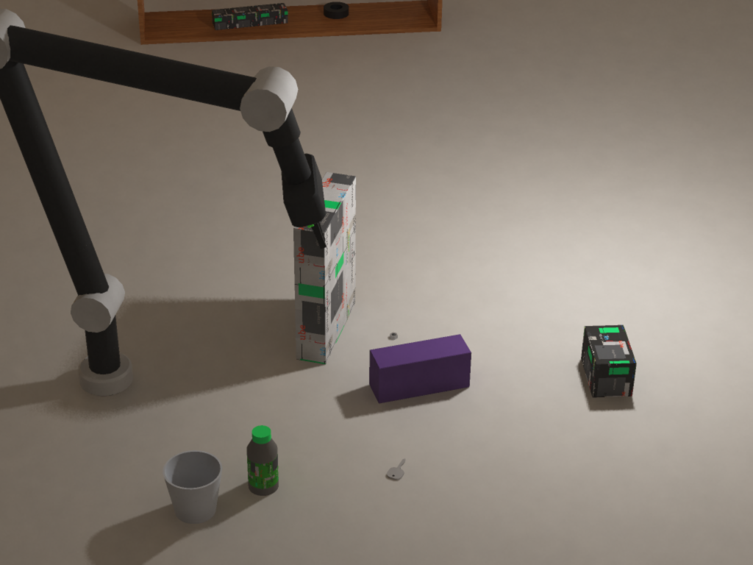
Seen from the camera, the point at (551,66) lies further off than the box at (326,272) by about 4 ft.
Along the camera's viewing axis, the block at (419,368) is 9 ft out.
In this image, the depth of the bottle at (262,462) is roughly 8 ft.
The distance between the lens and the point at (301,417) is 9 ft.
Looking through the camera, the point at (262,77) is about 8 ft away.
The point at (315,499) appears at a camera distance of 8 ft.
